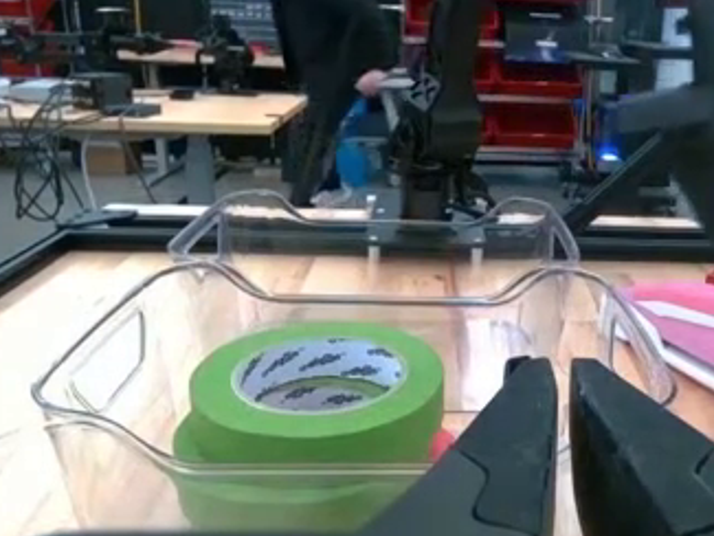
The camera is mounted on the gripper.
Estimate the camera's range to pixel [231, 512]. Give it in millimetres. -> ~297 mm
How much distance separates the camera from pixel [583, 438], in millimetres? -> ~86 mm
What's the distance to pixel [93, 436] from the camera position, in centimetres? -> ~28.0 cm
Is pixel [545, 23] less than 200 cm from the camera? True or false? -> false
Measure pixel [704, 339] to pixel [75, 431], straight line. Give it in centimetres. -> ~39.3 cm
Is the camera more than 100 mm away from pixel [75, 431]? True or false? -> true
